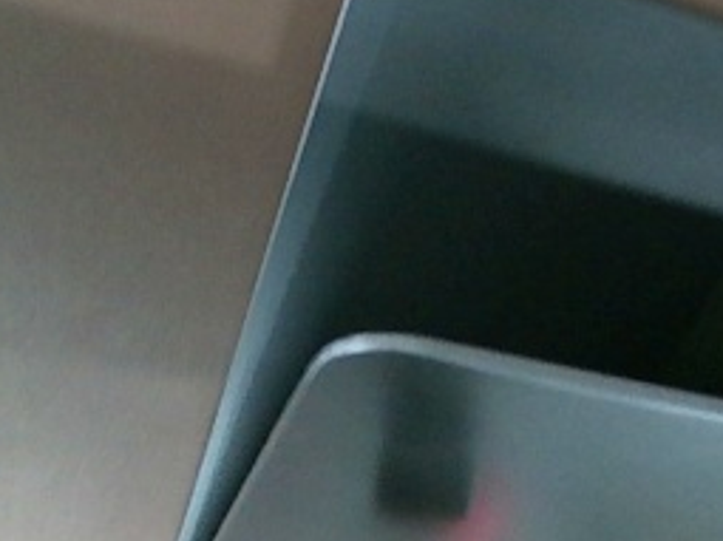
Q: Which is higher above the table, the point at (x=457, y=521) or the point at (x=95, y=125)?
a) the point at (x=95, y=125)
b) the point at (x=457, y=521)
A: b
